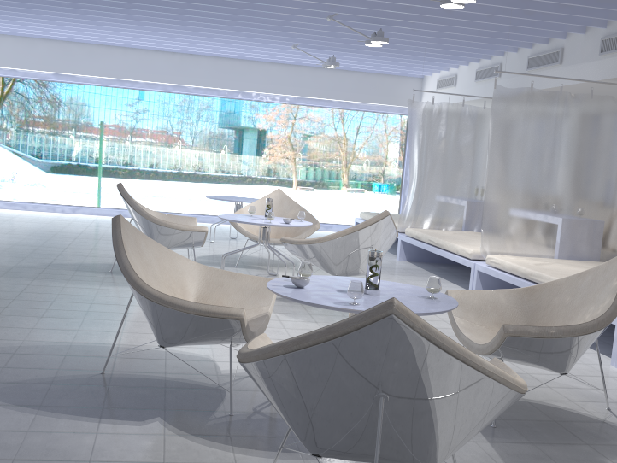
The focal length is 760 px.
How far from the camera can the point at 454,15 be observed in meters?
6.89

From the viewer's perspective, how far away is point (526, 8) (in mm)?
6274

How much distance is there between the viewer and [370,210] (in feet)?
44.4

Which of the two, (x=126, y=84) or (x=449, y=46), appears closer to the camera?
(x=449, y=46)

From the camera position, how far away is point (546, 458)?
9.82ft

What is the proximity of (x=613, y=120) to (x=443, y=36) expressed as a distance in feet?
6.68

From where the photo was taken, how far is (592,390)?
4029mm

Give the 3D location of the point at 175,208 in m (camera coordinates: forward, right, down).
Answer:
(12.90, -2.27, -0.39)

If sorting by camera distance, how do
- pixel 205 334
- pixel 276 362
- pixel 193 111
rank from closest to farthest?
pixel 276 362 < pixel 205 334 < pixel 193 111

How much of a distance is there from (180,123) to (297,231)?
19.2 ft

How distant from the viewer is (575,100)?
6.73 meters

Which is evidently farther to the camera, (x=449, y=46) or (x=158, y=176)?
(x=158, y=176)

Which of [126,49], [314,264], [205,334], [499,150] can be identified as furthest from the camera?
[126,49]

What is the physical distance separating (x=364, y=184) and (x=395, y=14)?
21.1 feet

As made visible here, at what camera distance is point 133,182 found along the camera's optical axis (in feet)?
41.8

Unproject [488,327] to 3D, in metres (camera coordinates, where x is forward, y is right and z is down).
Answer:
(3.84, 0.91, 0.48)

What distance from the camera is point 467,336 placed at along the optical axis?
12.0ft

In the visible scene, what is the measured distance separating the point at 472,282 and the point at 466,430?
15.4 ft

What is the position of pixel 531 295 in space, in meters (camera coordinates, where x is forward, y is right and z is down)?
(3.97, 1.16, 0.33)

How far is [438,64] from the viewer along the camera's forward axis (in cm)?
1016

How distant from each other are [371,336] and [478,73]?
321 inches

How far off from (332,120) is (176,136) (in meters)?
2.71

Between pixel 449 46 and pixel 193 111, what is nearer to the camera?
pixel 449 46
